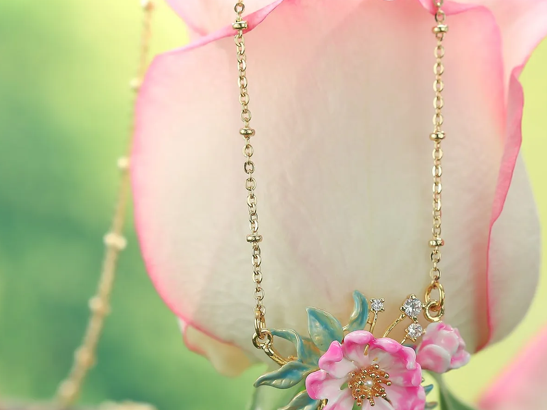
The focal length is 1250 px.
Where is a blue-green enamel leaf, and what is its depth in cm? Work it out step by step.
Pixel: (284, 375)
Opposite edges: (255, 385), (309, 368)
Size in the image = √((309 - 255)² + (385 - 368)²) = 57 px
True size ≈ 1.0 cm
Distance from the camera = focal length · true size / size in the image = 1250 · 1.0 / 57 = 21.9 cm
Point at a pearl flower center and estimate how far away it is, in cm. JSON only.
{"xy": [368, 384], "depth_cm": 22.9}
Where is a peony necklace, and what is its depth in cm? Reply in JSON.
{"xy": [353, 343], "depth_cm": 22.4}
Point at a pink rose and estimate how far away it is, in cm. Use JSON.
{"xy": [338, 134], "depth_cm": 22.5}
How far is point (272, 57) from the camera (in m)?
0.23
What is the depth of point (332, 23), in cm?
22.3
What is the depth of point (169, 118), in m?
0.23
